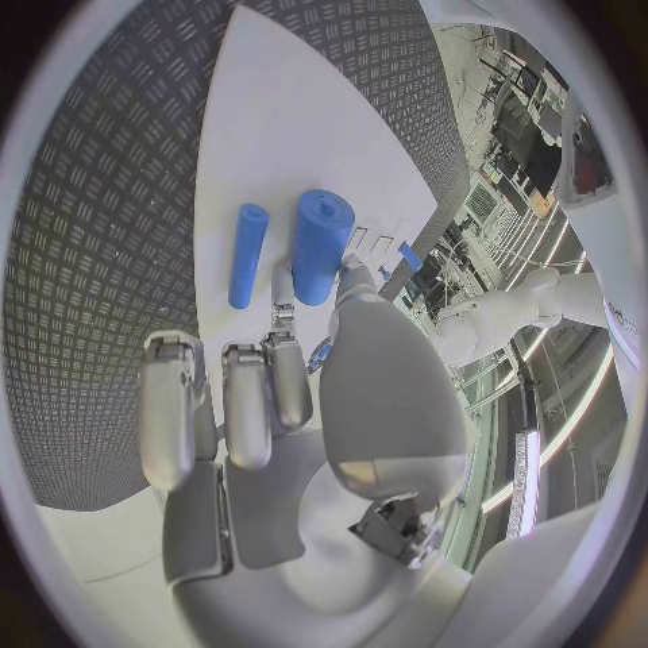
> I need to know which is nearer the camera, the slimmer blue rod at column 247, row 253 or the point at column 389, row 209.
the slimmer blue rod at column 247, row 253
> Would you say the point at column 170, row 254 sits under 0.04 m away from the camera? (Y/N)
N
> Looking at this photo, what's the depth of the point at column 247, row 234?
around 0.076 m
